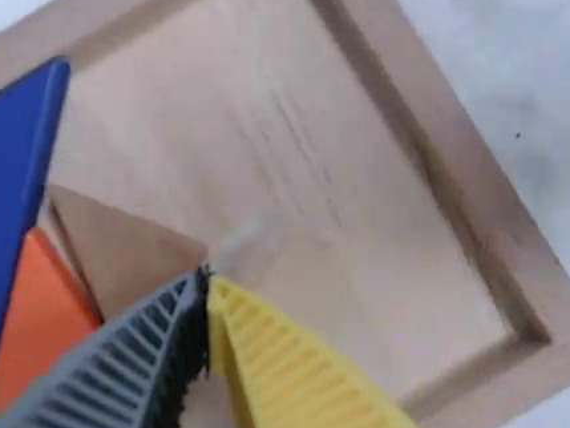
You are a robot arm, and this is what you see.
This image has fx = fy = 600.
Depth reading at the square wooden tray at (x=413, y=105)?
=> 12.7 centimetres
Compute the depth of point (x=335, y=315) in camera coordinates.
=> 13.1 centimetres
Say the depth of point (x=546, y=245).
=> 12.9 centimetres
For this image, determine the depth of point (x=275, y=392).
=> 9.6 centimetres
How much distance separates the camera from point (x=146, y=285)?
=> 12.8 centimetres
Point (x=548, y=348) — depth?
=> 13.1 centimetres
